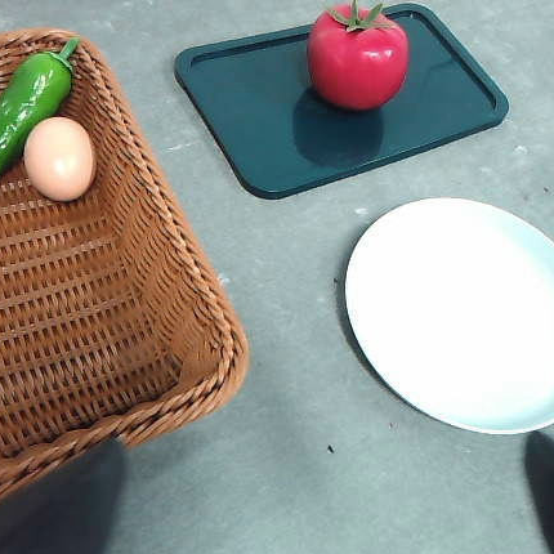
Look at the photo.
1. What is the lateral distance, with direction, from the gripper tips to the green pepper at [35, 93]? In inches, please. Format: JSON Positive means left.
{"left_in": 7.4}
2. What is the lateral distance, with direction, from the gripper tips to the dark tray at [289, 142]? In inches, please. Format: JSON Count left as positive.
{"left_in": 1.2}
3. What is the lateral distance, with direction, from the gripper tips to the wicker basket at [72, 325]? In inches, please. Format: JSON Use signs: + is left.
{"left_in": 6.2}
